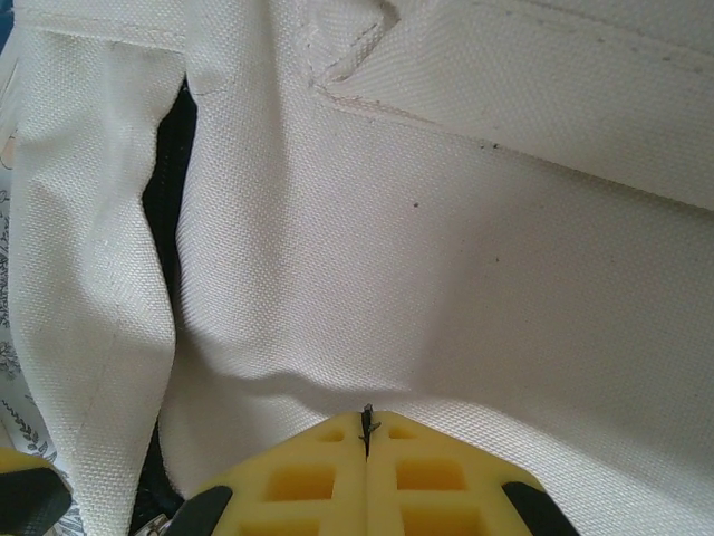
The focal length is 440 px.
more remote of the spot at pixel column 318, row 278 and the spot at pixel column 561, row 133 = the spot at pixel column 318, row 278
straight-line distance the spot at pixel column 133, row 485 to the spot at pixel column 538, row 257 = 11.5 cm
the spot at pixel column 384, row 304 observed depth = 10.6 cm
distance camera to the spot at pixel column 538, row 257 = 9.2 cm
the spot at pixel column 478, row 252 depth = 9.6 cm
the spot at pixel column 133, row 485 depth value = 11.2 cm
